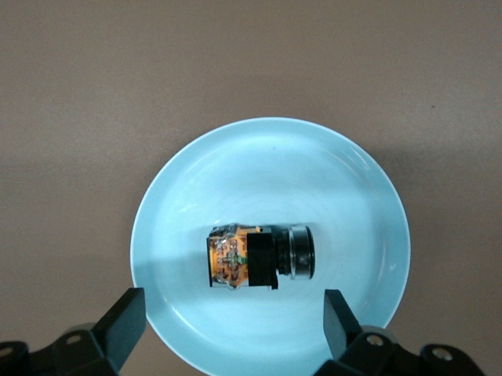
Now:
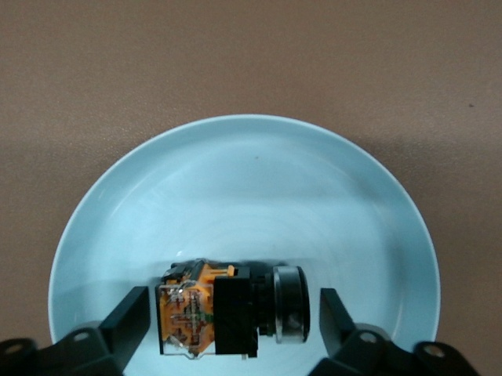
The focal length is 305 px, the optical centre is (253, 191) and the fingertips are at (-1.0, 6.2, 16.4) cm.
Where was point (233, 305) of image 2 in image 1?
[260, 250]
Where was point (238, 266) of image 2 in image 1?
[262, 227]
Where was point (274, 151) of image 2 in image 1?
[287, 144]
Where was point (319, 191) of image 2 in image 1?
[322, 174]
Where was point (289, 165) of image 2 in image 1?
[298, 154]
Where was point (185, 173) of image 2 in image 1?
[222, 161]
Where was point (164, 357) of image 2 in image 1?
[212, 289]
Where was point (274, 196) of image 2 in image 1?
[287, 177]
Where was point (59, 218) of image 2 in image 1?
[131, 195]
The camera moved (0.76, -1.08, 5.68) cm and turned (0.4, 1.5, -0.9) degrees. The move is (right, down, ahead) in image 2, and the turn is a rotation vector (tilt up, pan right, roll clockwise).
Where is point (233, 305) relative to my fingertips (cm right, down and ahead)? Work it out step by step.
Same point in image 1: (260, 250)
Lens distortion: small
Corrected for the turn = (260, 250) rotated by (-0.4, -1.5, 0.9) degrees = (251, 252)
Parallax in y = 252 - 305 = -53 px
Pixels from centre = 252 - 191 = 61 px
Depth = (focal length * move down - pixels from centre * move ahead) / parallax = (305 * (-1.08) - 61 * 5.68) / (-53) = (-329.4 - 346.48) / (-53) = -675.88 / (-53) = 12.8 cm
Right of the camera = (x - centre x) * depth / focal length = (233 - 253) * 12.8 / 305 = -0.8 cm
Down from the camera = (y - centre y) * depth / focal length = (305 - 191) * 12.8 / 305 = 4.8 cm
From the fingertips = (right, down, depth) - fingertips = (-0.8, 4.8, 12.8) - (-1.0, 6.2, 16.4) = (0.2, -1.4, -3.6) cm
Between the fingers? maybe
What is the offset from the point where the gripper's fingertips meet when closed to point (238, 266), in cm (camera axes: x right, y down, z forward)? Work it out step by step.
Same point in image 1: (262, 227)
Lens distortion: small
Corrected for the turn = (262, 227) rotated by (-0.4, -1.5, 0.9) degrees = (253, 229)
Parallax in y = 229 - 266 = -37 px
Pixels from centre = 229 - 191 = 38 px
Depth = (focal length * move down - pixels from centre * move ahead) / parallax = (305 * (-1.08) - 38 * 5.68) / (-37) = (-329.4 - 215.84) / (-37) = -545.24 / (-37) = 14.7 cm
Right of the camera = (x - centre x) * depth / focal length = (238 - 253) * 14.7 / 305 = -0.7 cm
Down from the camera = (y - centre y) * depth / focal length = (266 - 191) * 14.7 / 305 = 3.6 cm
From the fingertips = (right, down, depth) - fingertips = (-0.7, 3.6, 14.7) - (-1.0, 6.2, 16.4) = (0.3, -2.6, -1.7) cm
Between the fingers? no
